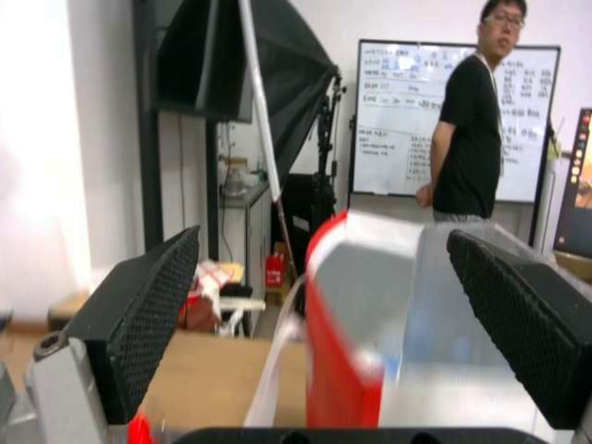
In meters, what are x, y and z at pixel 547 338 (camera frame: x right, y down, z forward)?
(0.062, 0.021, 0.074)

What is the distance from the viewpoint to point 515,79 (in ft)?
7.88

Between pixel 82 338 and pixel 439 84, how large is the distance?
276.3cm

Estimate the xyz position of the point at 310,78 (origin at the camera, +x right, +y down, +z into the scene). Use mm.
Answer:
(60, -482, 1336)

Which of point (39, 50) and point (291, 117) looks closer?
point (39, 50)

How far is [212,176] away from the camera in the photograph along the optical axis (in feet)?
4.36

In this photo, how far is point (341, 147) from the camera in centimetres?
260.7

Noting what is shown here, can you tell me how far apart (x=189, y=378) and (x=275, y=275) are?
1.95m

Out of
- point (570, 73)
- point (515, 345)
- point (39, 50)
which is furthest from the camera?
point (570, 73)

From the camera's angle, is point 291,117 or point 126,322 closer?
point 126,322

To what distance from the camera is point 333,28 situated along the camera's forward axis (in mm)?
2559

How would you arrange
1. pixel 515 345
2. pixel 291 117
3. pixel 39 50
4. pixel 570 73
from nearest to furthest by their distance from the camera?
1. pixel 515 345
2. pixel 39 50
3. pixel 291 117
4. pixel 570 73

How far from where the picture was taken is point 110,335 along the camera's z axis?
0.07 m

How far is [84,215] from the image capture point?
718mm

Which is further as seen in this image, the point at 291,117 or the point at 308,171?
the point at 308,171

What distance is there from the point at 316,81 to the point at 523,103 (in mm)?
2081

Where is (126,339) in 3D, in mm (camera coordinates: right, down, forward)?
(-41, 21, 72)

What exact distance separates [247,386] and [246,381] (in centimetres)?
1.6

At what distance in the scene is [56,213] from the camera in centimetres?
67.9

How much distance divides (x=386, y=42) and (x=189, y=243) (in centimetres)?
259.9

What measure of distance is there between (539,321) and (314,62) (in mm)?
1387

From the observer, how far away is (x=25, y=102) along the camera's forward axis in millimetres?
643

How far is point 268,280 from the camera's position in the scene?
260.3 centimetres
